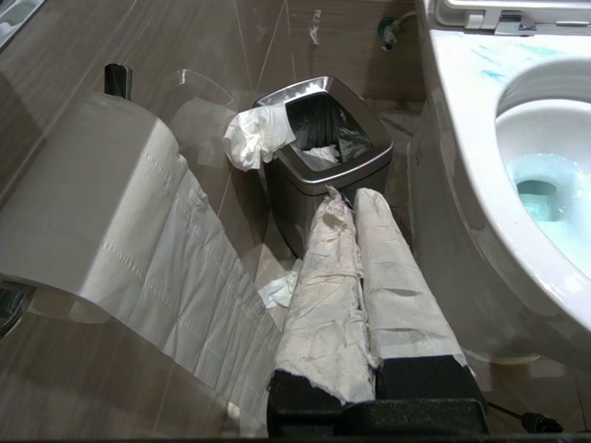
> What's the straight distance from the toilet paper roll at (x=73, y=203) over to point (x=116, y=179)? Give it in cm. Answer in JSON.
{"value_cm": 2.2}
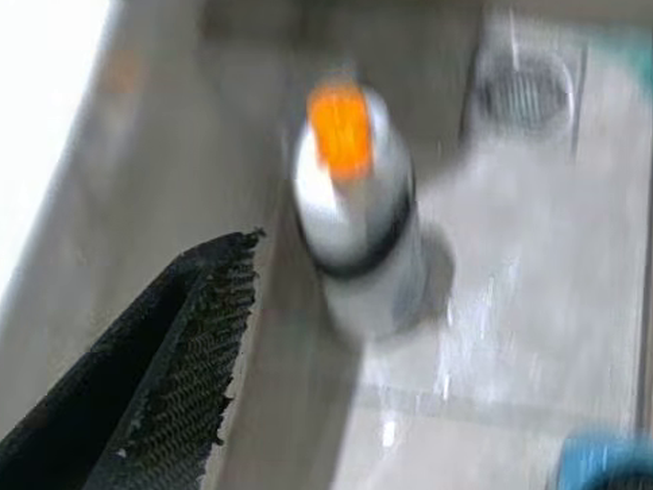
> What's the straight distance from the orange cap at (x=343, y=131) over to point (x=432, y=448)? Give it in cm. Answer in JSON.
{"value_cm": 29.4}
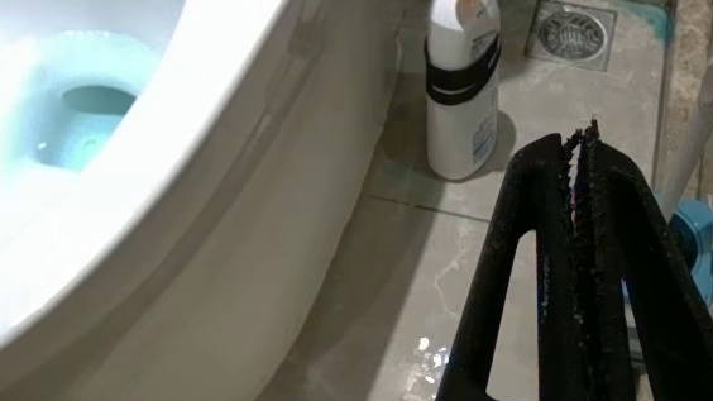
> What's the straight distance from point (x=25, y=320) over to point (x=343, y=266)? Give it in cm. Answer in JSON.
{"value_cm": 47.2}
